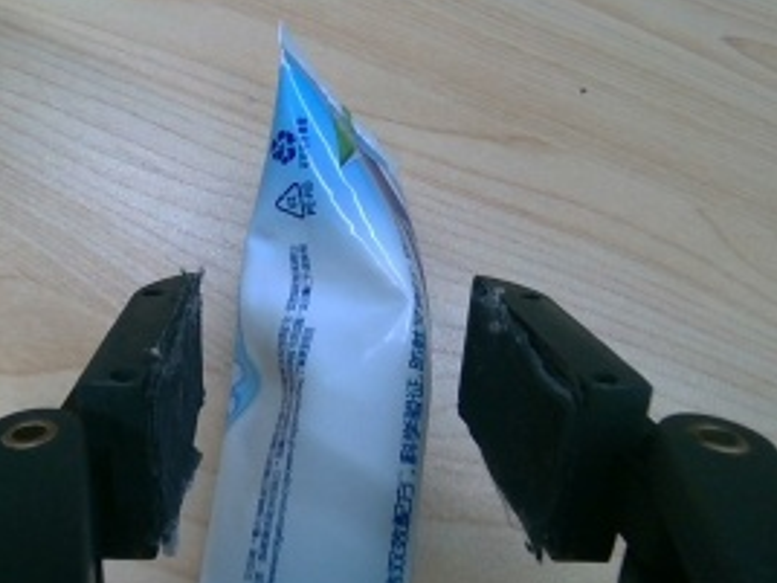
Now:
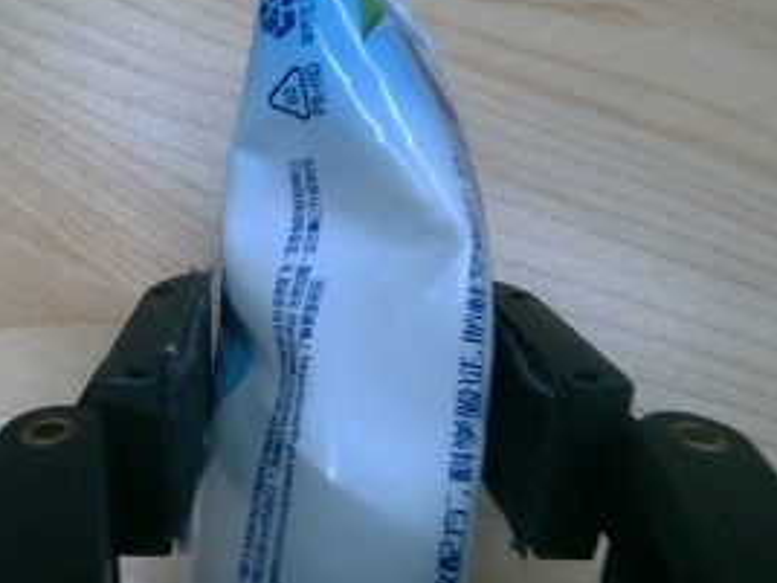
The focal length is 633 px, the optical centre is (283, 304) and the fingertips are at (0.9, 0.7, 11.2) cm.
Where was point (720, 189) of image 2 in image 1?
[610, 273]
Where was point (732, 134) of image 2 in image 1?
[617, 233]
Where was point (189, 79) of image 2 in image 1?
[209, 185]
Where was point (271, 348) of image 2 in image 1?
[276, 376]
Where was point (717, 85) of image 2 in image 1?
[605, 197]
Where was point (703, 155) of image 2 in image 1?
[596, 247]
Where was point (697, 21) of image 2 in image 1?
[589, 150]
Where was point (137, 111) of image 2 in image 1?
[169, 207]
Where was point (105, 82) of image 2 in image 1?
[145, 185]
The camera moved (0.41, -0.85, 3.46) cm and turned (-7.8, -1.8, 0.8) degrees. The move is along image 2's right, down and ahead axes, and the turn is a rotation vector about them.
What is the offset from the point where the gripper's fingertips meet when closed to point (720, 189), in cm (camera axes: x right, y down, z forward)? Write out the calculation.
Same point in image 1: (610, 273)
Lens distortion: small
Without the rotation = (610, 273) rotated by (7.8, 1.8, -0.8) degrees = (640, 179)
Disparity in x = 640 − 720 = -80 px
Pixels from centre = 640 − 283 = 357 px
Depth = (focal length × move right − pixels from centre × move ahead) ÷ disparity = (633 × 0.41 − 357 × 3.46) ÷ (-80) = (259.53 − 1235.22) ÷ (-80) = -975.69 ÷ (-80) = 12.2 cm
Right of the camera = (x − centre x) × depth ÷ focal length = (720 − 283) × 12.2 ÷ 633 = 8.4 cm
Down from the camera = (y − centre y) × depth ÷ focal length = (189 − 304) × 12.2 ÷ 633 = -2.2 cm
From the fingertips = (right, down, depth) − fingertips = (8.4, -2.2, 12.2) − (0.9, 0.7, 11.2) = (7.5, -2.9, 1.0) cm
Between the fingers? no
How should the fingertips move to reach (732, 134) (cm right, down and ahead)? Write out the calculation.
Same point in image 1: (617, 233)
Lens distortion: small
Without the rotation = (617, 233) rotated by (7.8, 1.8, -0.8) degrees = (650, 137)
Disparity in x = 650 − 732 = -82 px
Pixels from centre = 650 − 283 = 367 px
Depth = (focal length × move right − pixels from centre × move ahead) ÷ disparity = (633 × 0.41 − 367 × 3.46) ÷ (-82) = (259.53 − 1269.82) ÷ (-82) = -1010.29 ÷ (-82) = 12.3 cm
Right of the camera = (x − centre x) × depth ÷ focal length = (732 − 283) × 12.3 ÷ 633 = 8.7 cm
Down from the camera = (y − centre y) × depth ÷ focal length = (134 − 304) × 12.3 ÷ 633 = -3.3 cm
From the fingertips = (right, down, depth) − fingertips = (8.7, -3.3, 12.3) − (0.9, 0.7, 11.2) = (7.8, -4.0, 1.1) cm
Between the fingers? no
